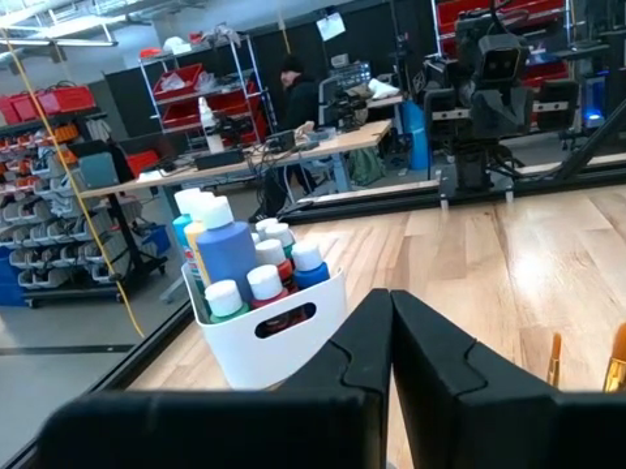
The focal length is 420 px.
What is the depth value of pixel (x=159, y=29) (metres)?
4.89 m, roughly.
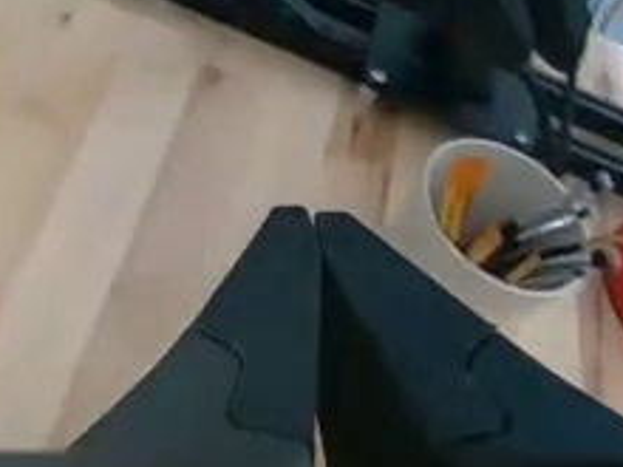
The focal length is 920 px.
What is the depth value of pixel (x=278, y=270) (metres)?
0.09 m, roughly.
